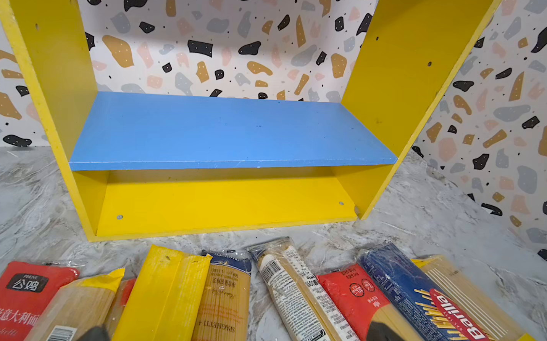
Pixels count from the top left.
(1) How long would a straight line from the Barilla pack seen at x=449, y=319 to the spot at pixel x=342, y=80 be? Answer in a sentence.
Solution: distance from the Barilla pack seen at x=449, y=319 to the spot at pixel x=342, y=80 is roughly 0.545 m
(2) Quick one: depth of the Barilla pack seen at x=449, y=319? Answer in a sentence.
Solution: From the viewpoint of this photo, the Barilla pack seen at x=449, y=319 is 0.365 m away.
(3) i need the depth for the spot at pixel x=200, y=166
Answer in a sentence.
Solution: The spot at pixel x=200, y=166 lies at roughly 0.345 m from the camera.
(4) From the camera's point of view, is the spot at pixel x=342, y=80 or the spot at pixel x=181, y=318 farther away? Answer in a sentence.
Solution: From the camera's viewpoint, the farther of the spot at pixel x=181, y=318 and the spot at pixel x=342, y=80 is the spot at pixel x=342, y=80.
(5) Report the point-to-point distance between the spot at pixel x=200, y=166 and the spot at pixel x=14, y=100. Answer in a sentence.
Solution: The estimated distance from the spot at pixel x=14, y=100 to the spot at pixel x=200, y=166 is 0.443 m.
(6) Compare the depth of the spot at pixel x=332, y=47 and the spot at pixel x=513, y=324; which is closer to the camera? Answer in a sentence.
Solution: Of the spot at pixel x=332, y=47 and the spot at pixel x=513, y=324, the one in front from the camera's view is the spot at pixel x=513, y=324.
